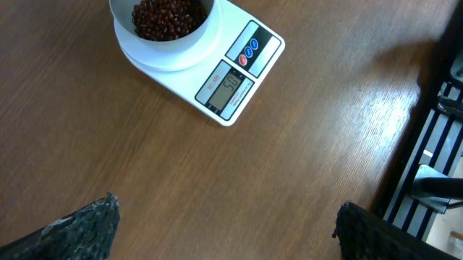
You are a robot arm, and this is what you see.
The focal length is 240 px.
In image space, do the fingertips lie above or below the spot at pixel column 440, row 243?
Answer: above
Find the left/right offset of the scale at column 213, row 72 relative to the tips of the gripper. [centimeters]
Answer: left by 2.6 centimeters
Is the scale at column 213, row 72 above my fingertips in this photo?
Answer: yes
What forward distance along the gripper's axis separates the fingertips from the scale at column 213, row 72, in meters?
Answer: approx. 0.249 meters
